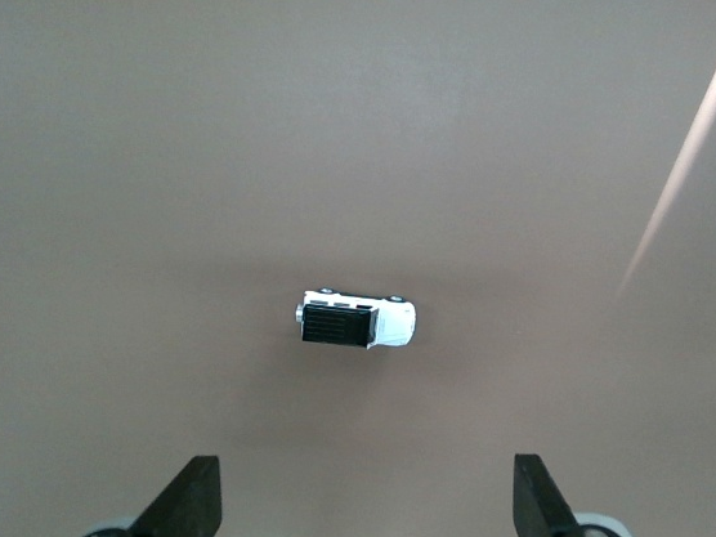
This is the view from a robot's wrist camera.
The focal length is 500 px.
Only counting the approach direction, the white jeep toy is forward of the fingertip plane by 0.370 m.
Laterally, the white jeep toy lies away from the gripper tips by 0.060 m left.
